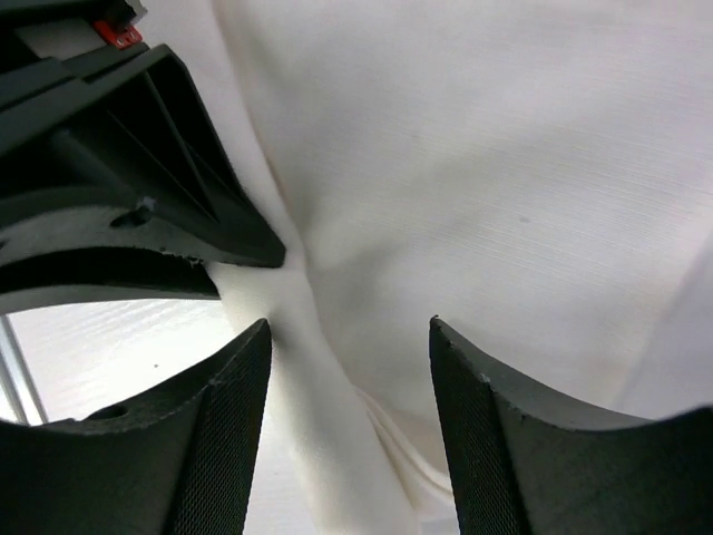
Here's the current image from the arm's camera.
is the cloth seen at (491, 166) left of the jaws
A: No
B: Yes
A: No
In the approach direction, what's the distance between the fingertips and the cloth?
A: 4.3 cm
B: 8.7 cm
A: 4.3 cm
